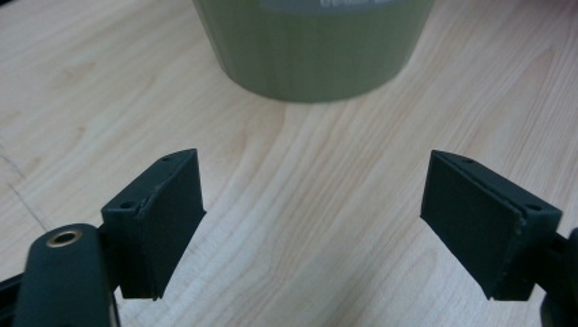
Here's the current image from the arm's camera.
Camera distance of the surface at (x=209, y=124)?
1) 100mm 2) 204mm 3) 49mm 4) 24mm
2) 204mm
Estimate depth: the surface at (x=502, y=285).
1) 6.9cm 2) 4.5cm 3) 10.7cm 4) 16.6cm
1) 6.9cm
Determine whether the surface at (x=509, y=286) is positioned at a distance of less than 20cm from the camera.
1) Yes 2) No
1) Yes
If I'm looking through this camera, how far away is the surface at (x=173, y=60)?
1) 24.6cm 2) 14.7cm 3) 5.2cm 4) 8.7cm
1) 24.6cm
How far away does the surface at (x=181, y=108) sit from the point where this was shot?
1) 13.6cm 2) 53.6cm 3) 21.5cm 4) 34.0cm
3) 21.5cm
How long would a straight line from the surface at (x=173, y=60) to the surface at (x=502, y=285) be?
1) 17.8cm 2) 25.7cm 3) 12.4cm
2) 25.7cm
